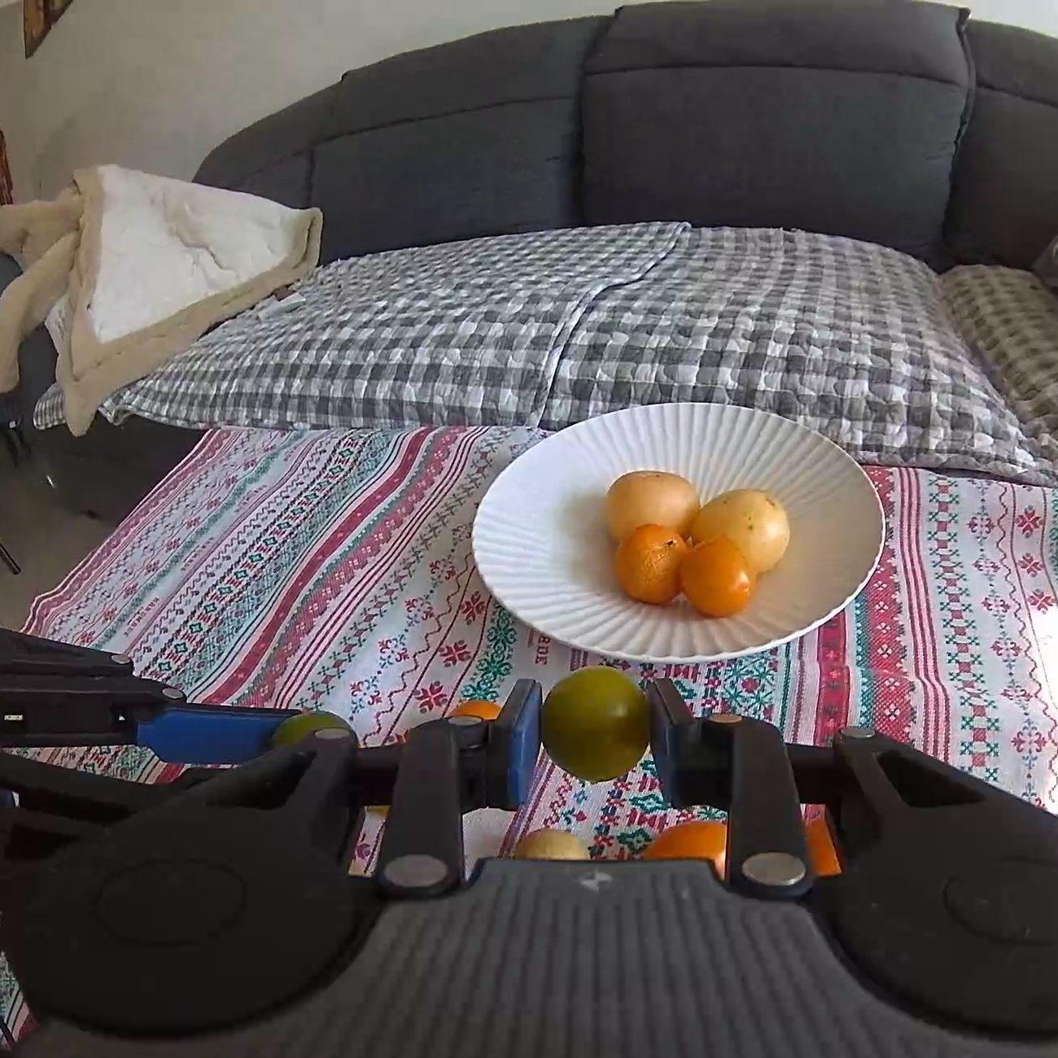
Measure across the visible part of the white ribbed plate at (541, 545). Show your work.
Physical span: about 20.7 cm
Edges: (474, 533), (883, 533)
Span in pixels = 883 - 474 = 409 px
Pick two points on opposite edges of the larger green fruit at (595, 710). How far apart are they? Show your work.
Physical span: about 2.9 cm
Edges: (595, 666), (595, 781)
Span in pixels = 781 - 666 = 115 px
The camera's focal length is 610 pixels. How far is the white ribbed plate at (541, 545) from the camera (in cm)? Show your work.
Depth = focal length * physical span / span in pixels = 610 * 20.7 / 409 = 30.9 cm
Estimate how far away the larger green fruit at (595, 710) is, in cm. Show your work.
Depth = focal length * physical span / span in pixels = 610 * 2.9 / 115 = 15.4 cm
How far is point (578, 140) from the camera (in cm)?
82.3
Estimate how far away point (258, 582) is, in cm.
36.7
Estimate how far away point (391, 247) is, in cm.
95.0
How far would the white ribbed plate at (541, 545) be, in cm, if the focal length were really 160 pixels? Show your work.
Depth = focal length * physical span / span in pixels = 160 * 20.7 / 409 = 8.1 cm
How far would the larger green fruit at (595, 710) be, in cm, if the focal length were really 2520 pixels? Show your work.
Depth = focal length * physical span / span in pixels = 2520 * 2.9 / 115 = 63.5 cm
